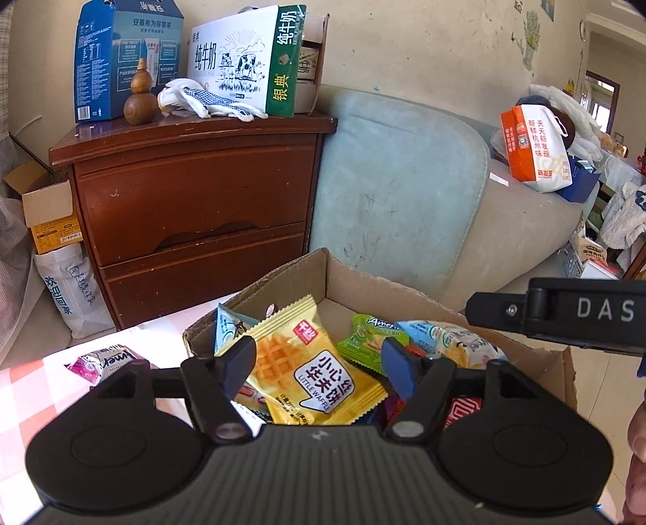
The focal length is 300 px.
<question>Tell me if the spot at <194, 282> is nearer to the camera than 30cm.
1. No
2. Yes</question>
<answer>1. No</answer>
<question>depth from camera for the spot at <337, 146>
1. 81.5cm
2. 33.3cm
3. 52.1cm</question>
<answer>3. 52.1cm</answer>
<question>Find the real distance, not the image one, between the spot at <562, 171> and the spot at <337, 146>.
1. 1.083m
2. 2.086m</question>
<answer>1. 1.083m</answer>
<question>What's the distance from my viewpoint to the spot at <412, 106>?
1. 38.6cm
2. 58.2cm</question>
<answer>1. 38.6cm</answer>
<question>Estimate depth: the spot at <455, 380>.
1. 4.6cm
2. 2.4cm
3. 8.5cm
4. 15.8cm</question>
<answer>3. 8.5cm</answer>
